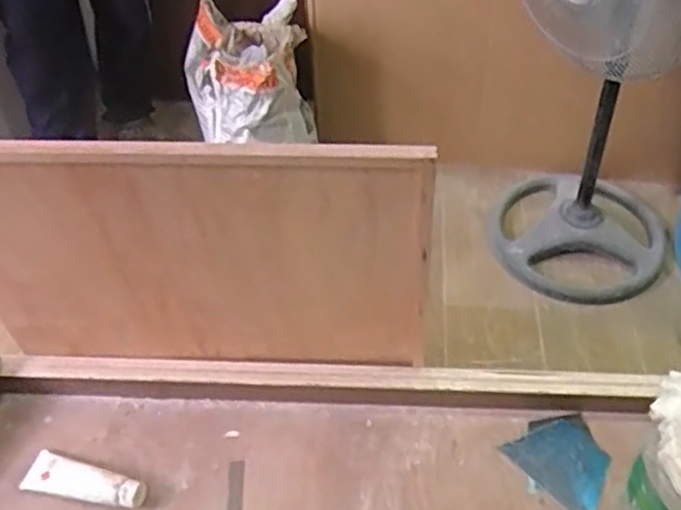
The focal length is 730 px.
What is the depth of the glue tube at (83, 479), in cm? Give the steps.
Edges: (27, 470), (147, 493)
Physical size: about 15.4 cm
Size in pixels = sqrt((147 - 27)^2 + (493 - 470)^2) = 122 px
Depth = focal length * physical size / size in pixels = 730 * 15.4 / 122 = 92.1 cm
